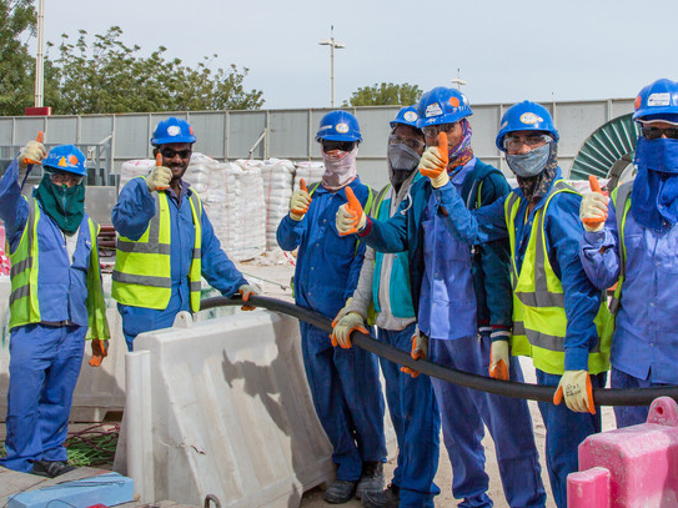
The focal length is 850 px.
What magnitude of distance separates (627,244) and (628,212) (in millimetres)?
138

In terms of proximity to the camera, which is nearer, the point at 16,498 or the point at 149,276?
the point at 16,498

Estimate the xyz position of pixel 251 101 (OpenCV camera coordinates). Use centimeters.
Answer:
(-510, -888, 4916)

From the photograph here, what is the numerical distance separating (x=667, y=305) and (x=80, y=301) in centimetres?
359

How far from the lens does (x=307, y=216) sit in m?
5.44

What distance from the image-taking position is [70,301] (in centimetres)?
536

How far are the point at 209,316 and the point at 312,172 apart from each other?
14.0 meters

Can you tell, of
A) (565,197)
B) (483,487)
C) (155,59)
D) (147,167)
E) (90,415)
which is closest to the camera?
(565,197)

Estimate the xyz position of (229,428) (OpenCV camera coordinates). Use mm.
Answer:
(-606, 964, 4661)

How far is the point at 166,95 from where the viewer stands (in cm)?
4468

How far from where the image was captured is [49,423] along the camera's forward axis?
17.7 feet

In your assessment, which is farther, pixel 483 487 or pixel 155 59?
pixel 155 59

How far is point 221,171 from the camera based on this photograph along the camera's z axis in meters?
18.9

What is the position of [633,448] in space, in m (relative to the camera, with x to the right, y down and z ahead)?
(0.82, 0.55, 2.41)

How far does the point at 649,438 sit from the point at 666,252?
3.82 feet

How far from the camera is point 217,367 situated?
15.7ft

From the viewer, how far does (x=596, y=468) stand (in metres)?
2.38

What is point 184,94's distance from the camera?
151 feet

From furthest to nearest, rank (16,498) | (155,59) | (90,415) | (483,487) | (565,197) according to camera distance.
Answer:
(155,59), (90,415), (483,487), (565,197), (16,498)

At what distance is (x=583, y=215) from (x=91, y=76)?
43050 mm

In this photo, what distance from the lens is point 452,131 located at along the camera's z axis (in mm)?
4287

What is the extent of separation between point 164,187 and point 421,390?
6.58ft
